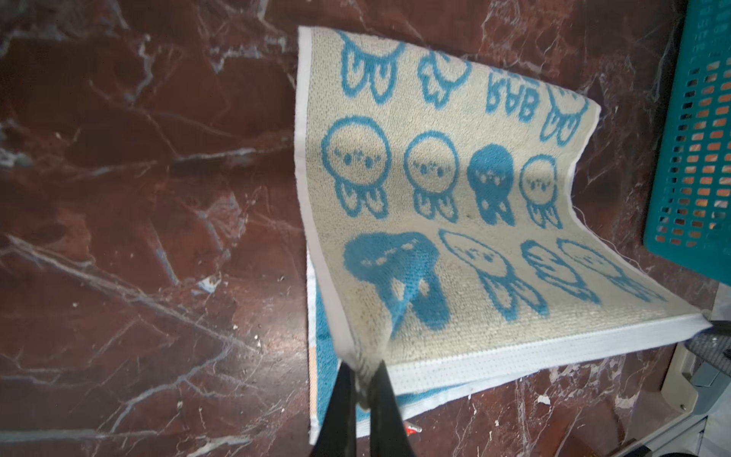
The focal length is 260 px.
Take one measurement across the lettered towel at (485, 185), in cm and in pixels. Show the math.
True size ~ 18.3 cm
Endpoints: (457, 58), (527, 372)
Size in the image = sqrt((527 - 457)**2 + (372 - 58)**2) = 322 px
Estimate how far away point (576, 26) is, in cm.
23.3
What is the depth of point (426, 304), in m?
0.115
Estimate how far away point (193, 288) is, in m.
0.162
